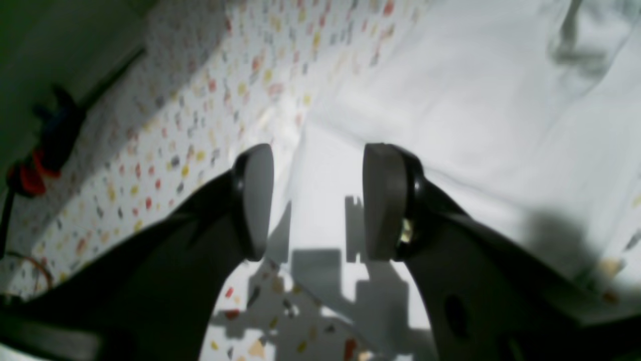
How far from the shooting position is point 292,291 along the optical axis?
0.23 metres

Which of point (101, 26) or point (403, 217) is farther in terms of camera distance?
point (101, 26)

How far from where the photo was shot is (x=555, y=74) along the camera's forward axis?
224mm

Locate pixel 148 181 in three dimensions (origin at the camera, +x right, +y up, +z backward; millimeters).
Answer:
(-213, 2, -325)

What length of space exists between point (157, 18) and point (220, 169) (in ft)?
1.14

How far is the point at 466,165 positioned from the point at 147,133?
38.0cm

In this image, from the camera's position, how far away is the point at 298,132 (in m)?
0.28

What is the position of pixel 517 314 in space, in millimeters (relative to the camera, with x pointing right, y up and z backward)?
(37, -25, -52)

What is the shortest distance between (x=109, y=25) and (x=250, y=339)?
1.726 feet

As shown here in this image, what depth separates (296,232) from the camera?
0.810 feet

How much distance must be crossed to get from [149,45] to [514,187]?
530 mm

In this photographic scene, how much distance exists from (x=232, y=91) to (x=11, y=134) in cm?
39.8

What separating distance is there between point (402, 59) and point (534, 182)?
0.17 metres

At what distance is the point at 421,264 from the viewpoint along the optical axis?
0.283ft

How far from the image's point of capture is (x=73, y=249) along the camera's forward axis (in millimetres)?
319

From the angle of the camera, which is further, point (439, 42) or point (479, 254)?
point (439, 42)

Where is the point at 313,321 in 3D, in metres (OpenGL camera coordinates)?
(-0.010, -0.111, -0.217)

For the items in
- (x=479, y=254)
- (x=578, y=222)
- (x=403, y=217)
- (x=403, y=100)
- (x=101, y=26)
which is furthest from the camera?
(x=101, y=26)

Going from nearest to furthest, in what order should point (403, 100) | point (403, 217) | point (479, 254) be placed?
point (479, 254), point (403, 217), point (403, 100)

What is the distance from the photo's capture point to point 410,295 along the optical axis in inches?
7.96

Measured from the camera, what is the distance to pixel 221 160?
30.3cm

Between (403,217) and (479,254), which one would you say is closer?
(479,254)

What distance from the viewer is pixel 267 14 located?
1.203ft
